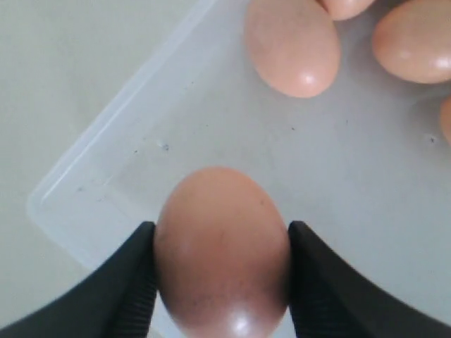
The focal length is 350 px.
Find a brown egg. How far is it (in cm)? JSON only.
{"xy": [223, 243], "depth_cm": 9.4}
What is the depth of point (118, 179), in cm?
21.4
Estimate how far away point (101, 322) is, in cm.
6.8
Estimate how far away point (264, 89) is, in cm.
20.6
